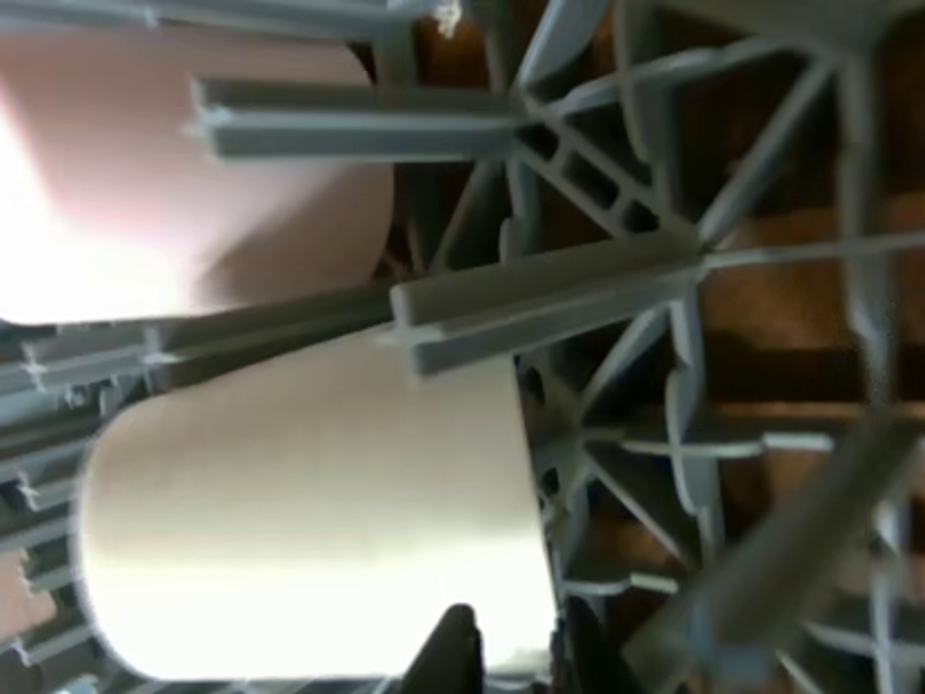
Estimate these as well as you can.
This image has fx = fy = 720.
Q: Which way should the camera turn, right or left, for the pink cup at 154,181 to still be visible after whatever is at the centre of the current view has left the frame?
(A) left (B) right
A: A
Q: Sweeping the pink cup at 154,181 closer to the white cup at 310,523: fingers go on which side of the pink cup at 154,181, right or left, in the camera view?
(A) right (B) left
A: B
